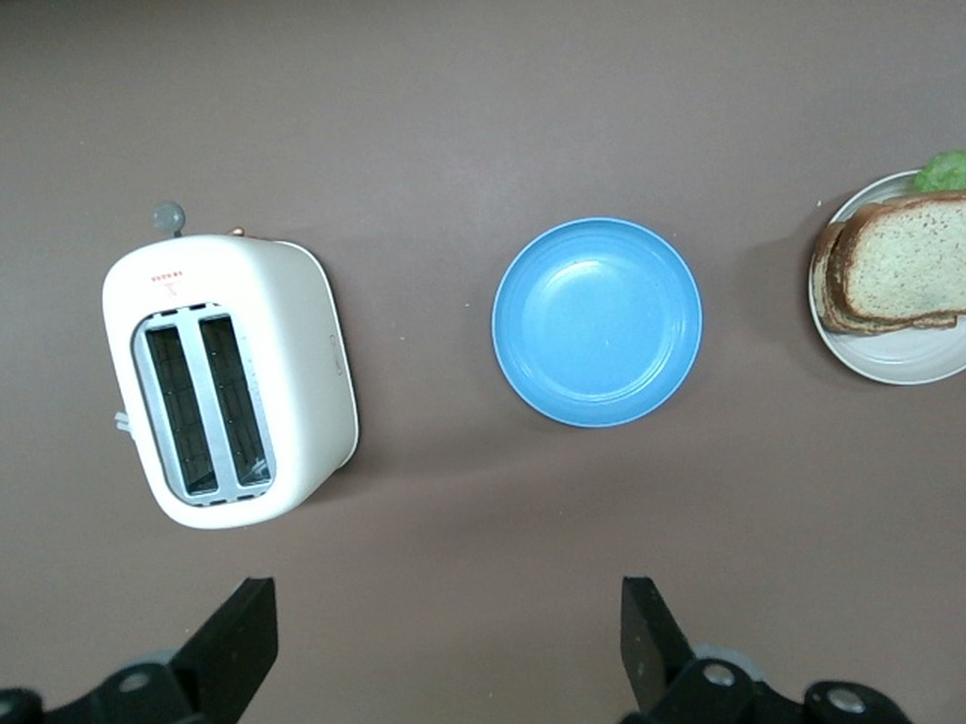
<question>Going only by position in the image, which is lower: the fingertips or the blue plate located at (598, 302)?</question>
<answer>The fingertips</answer>
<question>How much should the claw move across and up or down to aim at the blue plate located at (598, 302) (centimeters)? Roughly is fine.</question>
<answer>12 centimetres to the right / 9 centimetres up</answer>
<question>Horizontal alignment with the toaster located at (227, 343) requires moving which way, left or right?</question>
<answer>Left</answer>
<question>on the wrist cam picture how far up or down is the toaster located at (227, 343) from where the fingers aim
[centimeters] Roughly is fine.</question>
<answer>6 centimetres up</answer>
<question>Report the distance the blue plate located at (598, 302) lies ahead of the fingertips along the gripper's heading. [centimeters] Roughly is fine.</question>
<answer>41 centimetres</answer>
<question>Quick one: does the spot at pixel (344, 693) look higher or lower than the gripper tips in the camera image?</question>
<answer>Lower</answer>
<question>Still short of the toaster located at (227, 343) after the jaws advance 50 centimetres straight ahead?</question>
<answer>No</answer>
